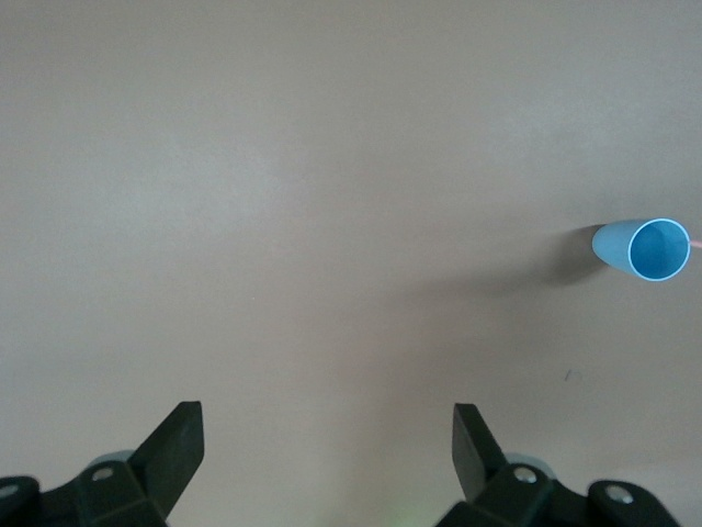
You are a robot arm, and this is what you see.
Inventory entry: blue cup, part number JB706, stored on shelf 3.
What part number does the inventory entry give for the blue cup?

The part number is JB706.

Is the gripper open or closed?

It is open.

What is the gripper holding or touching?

Nothing.

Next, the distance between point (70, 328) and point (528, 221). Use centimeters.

Approximately 70.7 cm

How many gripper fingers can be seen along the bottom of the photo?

Two gripper fingers can be seen.

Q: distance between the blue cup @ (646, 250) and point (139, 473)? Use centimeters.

Approximately 66.9 cm

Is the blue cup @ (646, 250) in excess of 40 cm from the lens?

Yes

